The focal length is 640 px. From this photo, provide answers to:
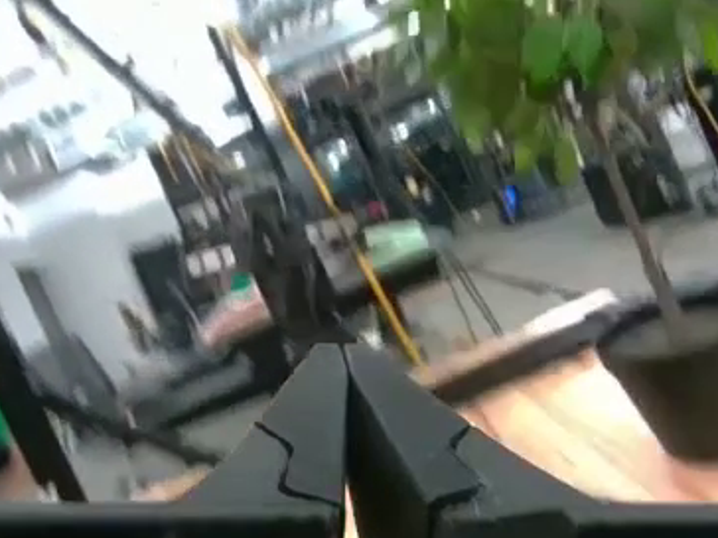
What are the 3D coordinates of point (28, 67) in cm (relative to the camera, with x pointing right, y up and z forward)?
(-229.9, 140.1, 420.2)

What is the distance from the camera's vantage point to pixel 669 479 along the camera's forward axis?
495 millimetres

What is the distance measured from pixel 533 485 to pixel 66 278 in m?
4.80

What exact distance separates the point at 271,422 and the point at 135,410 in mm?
1200

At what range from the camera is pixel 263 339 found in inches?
46.07

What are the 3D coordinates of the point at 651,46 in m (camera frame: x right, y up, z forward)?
(0.184, 0.142, 0.425)

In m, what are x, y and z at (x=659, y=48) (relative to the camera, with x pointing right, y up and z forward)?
(0.189, 0.140, 0.425)

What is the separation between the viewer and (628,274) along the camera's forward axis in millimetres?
3490

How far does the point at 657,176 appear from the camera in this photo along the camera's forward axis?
15.583 feet

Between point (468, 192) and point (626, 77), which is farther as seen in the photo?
point (468, 192)

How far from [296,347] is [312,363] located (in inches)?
26.66

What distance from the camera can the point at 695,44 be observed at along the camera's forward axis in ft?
1.40

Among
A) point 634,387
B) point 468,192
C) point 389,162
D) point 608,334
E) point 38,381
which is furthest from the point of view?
point 468,192

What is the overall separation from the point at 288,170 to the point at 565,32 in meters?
0.81

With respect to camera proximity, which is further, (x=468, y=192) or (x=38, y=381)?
(x=468, y=192)

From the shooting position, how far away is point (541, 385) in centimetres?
76.0

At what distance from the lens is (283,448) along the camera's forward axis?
0.07 meters

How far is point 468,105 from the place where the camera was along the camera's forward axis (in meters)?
0.50

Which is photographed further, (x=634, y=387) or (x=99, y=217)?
(x=99, y=217)

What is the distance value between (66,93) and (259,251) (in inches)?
172.20

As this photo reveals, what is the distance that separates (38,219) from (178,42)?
1591 mm

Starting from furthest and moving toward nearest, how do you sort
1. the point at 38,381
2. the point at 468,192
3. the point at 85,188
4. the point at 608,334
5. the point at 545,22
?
the point at 468,192 > the point at 85,188 > the point at 38,381 > the point at 608,334 > the point at 545,22

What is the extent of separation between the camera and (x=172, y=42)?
13.581ft
